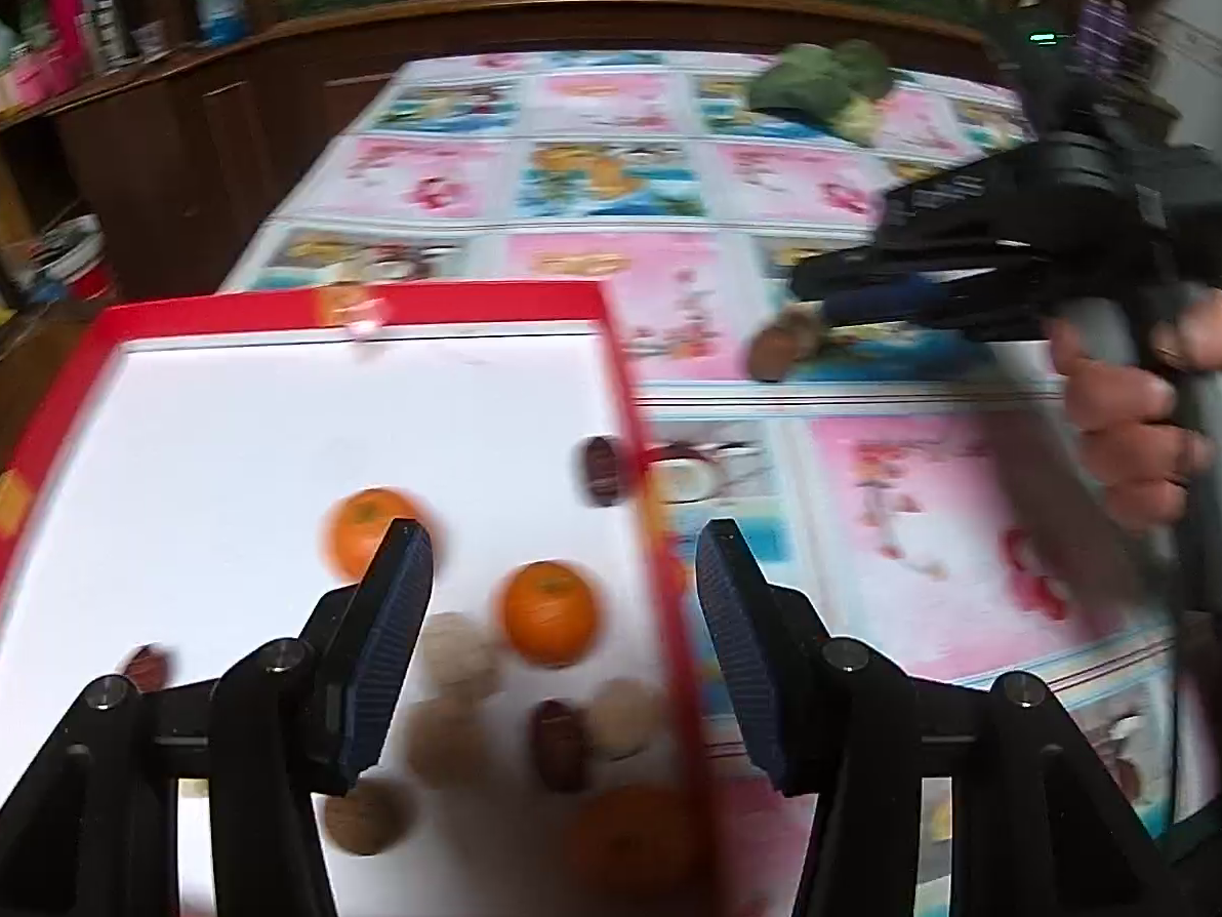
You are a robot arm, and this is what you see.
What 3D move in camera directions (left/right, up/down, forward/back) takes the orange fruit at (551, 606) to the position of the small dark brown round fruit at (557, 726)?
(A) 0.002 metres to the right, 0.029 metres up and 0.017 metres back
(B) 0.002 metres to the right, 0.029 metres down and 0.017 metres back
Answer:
B
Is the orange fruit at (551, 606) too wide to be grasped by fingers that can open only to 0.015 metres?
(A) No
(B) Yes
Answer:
B
